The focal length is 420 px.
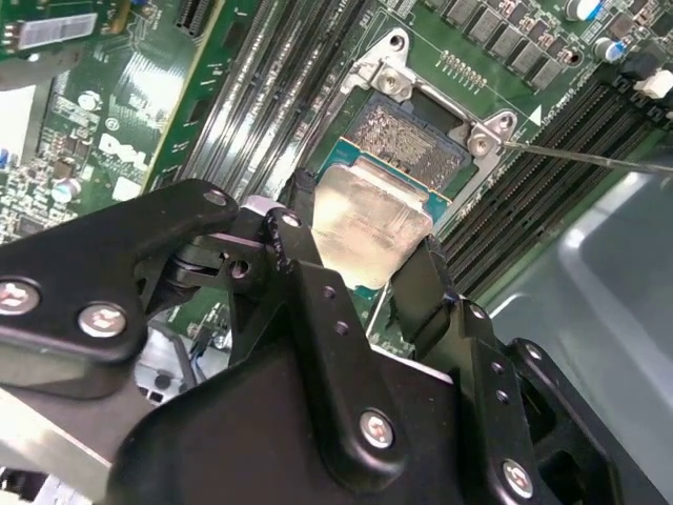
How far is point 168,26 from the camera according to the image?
6.02 inches

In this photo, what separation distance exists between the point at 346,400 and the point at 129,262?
0.145ft

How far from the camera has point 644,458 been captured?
13.2 centimetres

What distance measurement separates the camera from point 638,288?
16.1 centimetres

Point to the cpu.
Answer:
(369, 222)

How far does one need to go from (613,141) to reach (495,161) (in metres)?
0.05

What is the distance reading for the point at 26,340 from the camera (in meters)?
0.05

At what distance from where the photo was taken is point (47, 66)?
0.404 ft

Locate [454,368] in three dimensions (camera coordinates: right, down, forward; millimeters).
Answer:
(28, 28, 99)

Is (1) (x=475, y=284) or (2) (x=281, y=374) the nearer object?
(2) (x=281, y=374)

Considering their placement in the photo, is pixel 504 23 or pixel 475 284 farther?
pixel 475 284

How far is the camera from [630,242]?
0.17m

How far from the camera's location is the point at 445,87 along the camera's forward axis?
16.4cm

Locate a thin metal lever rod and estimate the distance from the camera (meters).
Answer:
[588,159], 0.131 meters

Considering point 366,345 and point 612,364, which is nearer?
point 366,345

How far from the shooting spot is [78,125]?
173 millimetres

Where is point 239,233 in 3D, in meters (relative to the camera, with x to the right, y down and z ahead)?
(-0.025, -0.005, 0.109)

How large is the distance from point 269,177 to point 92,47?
0.08m

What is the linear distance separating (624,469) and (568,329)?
10.5 centimetres
